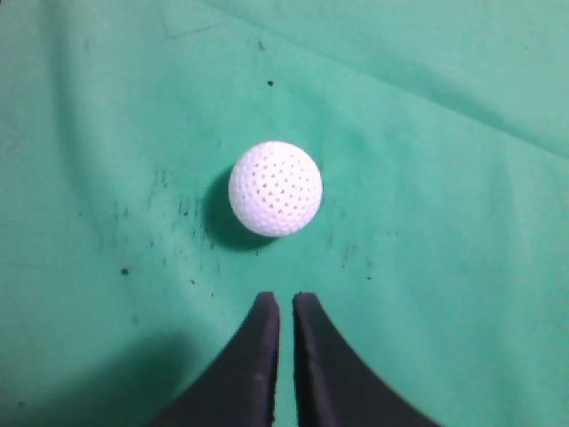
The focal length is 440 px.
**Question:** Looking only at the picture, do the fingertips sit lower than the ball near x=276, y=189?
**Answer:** yes

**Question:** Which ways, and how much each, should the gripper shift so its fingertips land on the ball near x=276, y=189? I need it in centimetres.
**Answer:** left by 0.1 centimetres; up by 0.4 centimetres; forward by 6.1 centimetres

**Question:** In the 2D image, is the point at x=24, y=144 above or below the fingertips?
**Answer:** above

